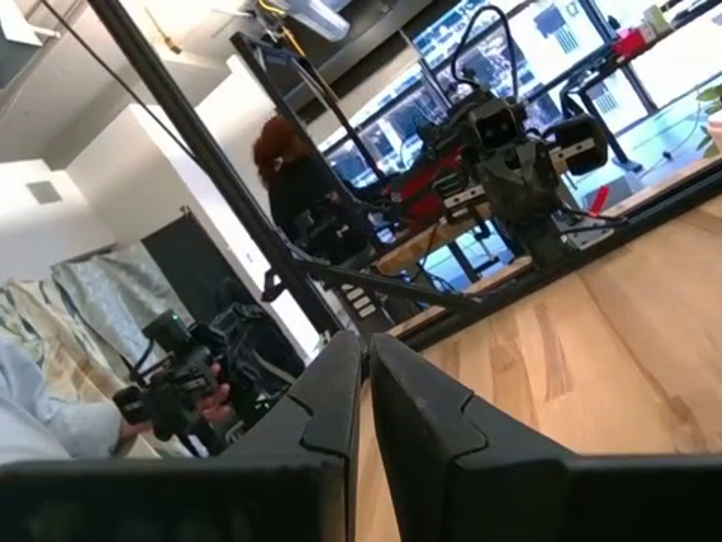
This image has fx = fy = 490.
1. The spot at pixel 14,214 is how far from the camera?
3312 mm
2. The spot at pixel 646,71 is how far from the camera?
3644 mm
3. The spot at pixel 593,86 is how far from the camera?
3775 mm
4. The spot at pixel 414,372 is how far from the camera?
85 mm
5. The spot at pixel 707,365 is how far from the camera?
402 mm
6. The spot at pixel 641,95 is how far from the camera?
3695 mm
